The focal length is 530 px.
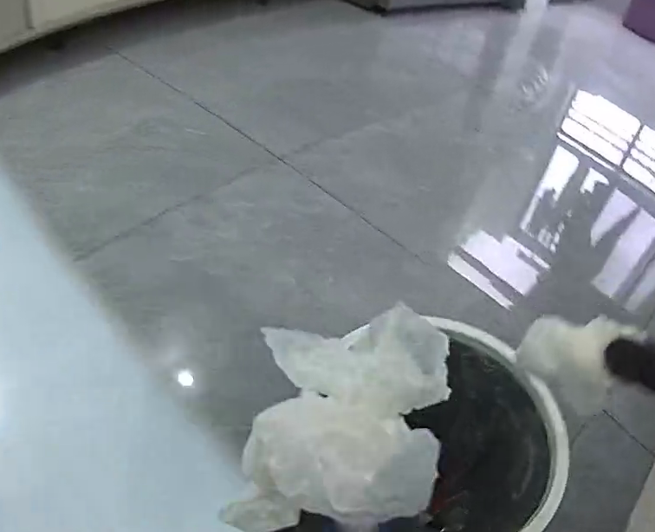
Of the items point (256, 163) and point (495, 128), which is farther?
point (495, 128)

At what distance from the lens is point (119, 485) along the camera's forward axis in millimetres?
180

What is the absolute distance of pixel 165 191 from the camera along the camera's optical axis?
1019 mm

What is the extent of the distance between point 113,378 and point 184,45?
1.554 metres

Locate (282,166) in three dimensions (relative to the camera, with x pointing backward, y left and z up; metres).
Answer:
(-1.113, 0.094, 0.211)

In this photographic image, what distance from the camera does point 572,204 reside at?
3.879 feet

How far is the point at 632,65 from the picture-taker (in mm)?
2231

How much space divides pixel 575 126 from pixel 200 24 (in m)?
1.268

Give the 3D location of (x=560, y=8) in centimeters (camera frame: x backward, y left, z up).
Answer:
(-273.2, -135.6, 161.2)

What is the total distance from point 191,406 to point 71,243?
0.807 m

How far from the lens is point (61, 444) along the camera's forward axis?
18.7 cm

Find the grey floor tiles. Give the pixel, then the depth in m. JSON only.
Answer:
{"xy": [605, 197], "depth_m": 1.239}

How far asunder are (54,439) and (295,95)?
127.2cm

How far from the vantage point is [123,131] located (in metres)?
1.163

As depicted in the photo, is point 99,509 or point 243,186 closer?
point 99,509

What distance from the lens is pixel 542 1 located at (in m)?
2.487

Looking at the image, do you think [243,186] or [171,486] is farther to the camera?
[243,186]

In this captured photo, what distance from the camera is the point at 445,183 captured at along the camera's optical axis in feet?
3.775
